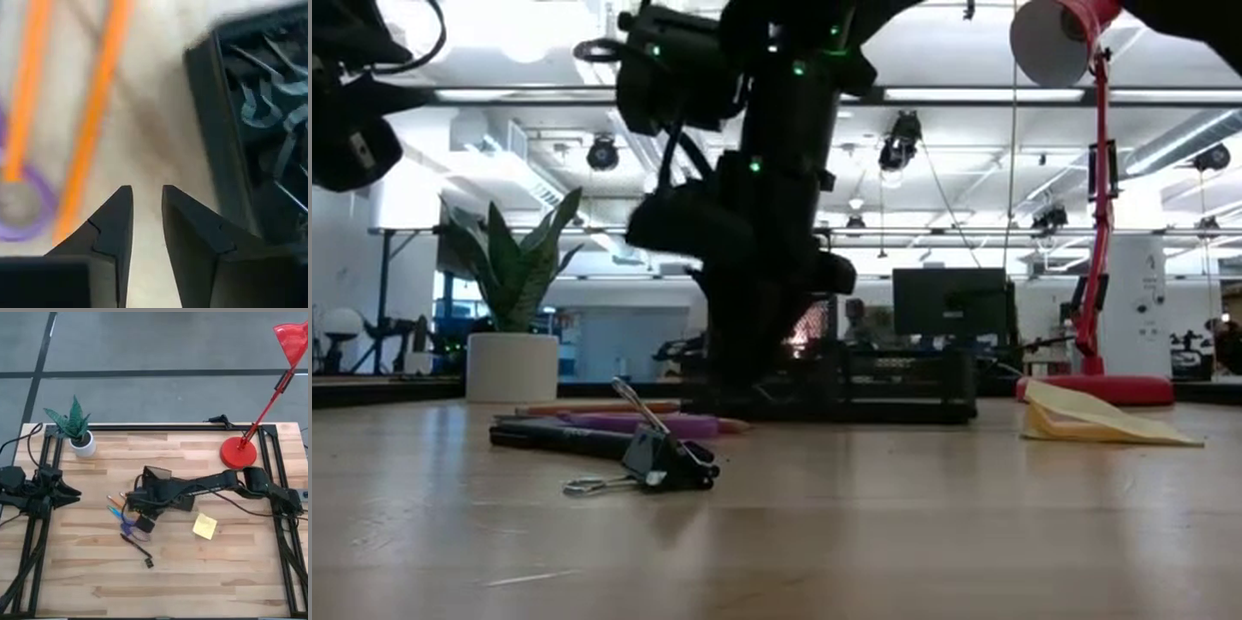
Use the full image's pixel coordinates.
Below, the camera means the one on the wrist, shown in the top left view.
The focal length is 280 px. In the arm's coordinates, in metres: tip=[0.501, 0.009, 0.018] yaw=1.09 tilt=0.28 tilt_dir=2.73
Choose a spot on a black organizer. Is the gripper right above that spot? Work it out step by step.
Black organizer: pixel (299, 128)
Spot straight below the gripper: (148, 187)
Gap right in the picture ≈ 0.071 m
Gap up in the picture ≈ 0.029 m
Picture right, in the arm's axes = (cos(yaw), sin(yaw)) = (cos(1.09), sin(1.09)) = (0.462, 0.887)
Picture up, in the arm's axes = (-sin(yaw), cos(yaw)) = (-0.887, 0.462)
Move = gap right × picture right + gap up × picture up = 0.071 × (0.462, 0.887) + 0.029 × (-0.887, 0.462) = (0.007, 0.076) m
Goal = tip + move = (0.501, 0.009) + (0.007, 0.076) = (0.508, 0.085) m
Length of the move = √(0.007² + 0.076²) = 0.076 m
Lined up (within 0.02 m)? 0.076 ≥ 0.02, so no
